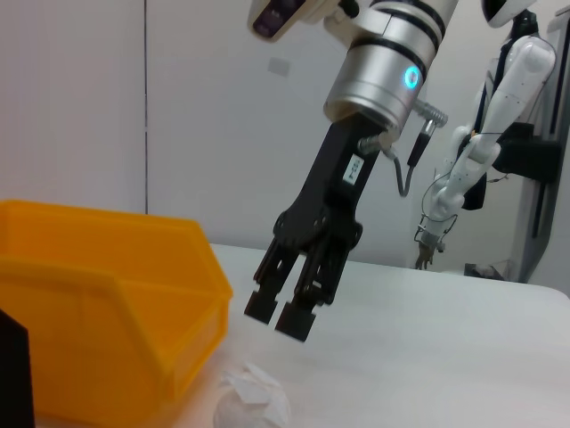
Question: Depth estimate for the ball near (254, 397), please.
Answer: 34.4 centimeters

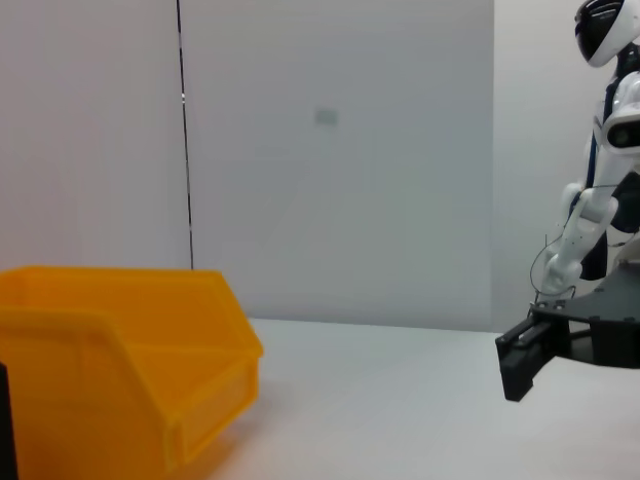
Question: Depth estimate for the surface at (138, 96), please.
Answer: 75.0 centimeters

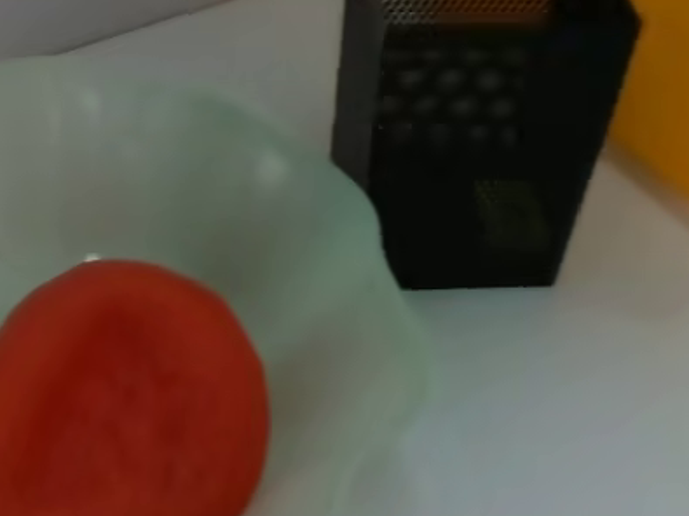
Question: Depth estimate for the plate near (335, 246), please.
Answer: 31.7 centimeters

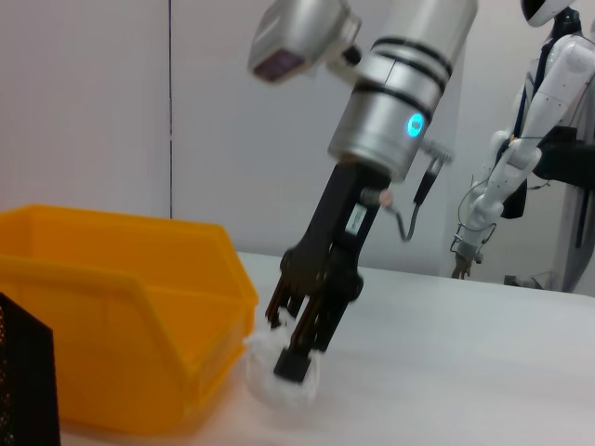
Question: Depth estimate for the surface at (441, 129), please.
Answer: 75.2 centimeters

